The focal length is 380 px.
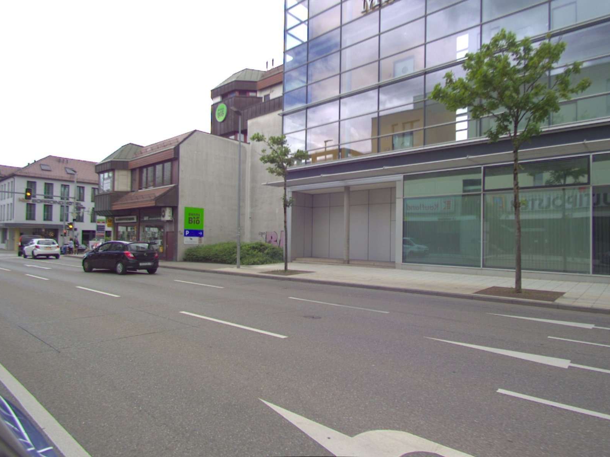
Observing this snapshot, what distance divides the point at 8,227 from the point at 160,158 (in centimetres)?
4513

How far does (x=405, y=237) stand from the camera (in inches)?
691

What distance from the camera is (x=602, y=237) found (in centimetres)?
1244

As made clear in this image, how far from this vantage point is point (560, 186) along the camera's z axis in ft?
43.8

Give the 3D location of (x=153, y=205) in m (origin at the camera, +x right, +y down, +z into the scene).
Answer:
(-10.70, -1.56, 27.24)

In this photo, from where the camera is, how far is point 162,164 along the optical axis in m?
27.2

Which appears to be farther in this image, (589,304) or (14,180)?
(14,180)

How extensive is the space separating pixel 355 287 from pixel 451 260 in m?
6.14

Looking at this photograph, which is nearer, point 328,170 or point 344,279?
point 344,279

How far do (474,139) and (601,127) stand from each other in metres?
4.20

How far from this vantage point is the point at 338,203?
22537mm

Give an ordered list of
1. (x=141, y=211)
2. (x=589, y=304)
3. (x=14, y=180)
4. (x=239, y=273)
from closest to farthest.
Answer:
(x=589, y=304) → (x=239, y=273) → (x=141, y=211) → (x=14, y=180)

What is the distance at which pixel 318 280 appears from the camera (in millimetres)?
13904

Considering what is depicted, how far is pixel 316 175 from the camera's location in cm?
1939

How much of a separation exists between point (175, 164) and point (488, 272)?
20540mm

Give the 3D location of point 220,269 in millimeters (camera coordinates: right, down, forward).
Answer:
(-3999, 1869, 18207)

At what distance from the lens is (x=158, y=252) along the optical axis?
16.8 m

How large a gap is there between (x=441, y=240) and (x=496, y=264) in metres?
2.44

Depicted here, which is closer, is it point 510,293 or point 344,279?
point 510,293

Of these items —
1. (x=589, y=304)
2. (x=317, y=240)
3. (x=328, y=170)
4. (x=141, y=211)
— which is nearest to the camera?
(x=589, y=304)

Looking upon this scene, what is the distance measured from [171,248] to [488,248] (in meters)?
20.1

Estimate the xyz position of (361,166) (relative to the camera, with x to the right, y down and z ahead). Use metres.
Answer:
(2.88, -3.03, 19.10)

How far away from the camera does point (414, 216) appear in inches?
678
